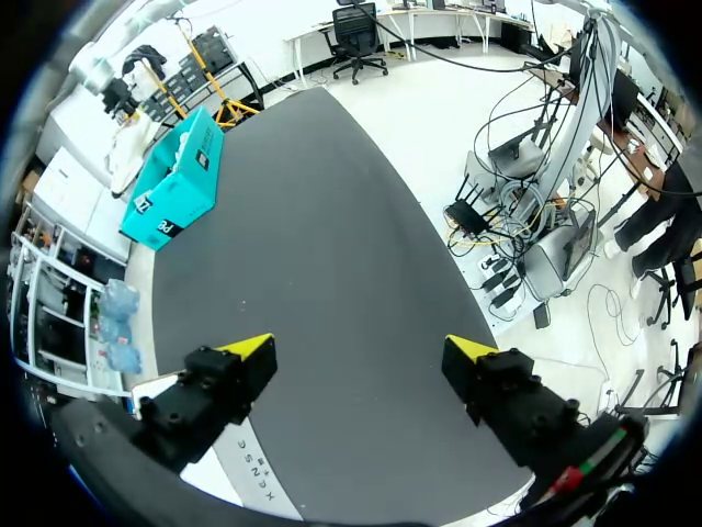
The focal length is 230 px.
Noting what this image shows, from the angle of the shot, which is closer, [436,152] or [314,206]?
[314,206]

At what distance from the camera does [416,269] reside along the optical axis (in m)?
0.335

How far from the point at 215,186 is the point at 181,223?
0.459 feet

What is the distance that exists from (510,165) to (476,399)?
3.702 ft

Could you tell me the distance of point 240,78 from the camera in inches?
83.96

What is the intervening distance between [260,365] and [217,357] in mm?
24

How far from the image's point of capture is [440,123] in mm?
1493

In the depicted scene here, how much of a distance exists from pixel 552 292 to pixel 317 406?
945 millimetres

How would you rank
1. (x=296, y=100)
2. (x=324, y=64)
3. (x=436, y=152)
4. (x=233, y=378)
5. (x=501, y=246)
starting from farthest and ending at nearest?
(x=324, y=64), (x=436, y=152), (x=501, y=246), (x=296, y=100), (x=233, y=378)

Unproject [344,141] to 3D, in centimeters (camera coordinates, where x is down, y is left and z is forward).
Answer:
(-26.8, 2.5, 48.1)

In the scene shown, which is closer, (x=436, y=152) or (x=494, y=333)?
(x=494, y=333)

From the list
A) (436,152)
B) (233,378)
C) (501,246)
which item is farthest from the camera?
(436,152)

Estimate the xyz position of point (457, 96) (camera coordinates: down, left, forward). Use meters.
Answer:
(-1.519, -0.953, 1.613)

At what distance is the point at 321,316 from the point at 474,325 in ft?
0.735

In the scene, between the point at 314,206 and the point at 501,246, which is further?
the point at 501,246

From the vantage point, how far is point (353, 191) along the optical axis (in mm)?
415

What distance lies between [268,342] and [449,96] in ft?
7.738

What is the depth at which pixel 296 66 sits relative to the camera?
90.68 inches

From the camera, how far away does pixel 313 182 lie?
0.447 m

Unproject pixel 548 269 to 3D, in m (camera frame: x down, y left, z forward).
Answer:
(0.043, -0.752, 0.668)

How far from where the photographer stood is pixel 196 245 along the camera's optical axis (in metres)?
0.470

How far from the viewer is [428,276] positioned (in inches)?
12.88

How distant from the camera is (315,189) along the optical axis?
0.439 m
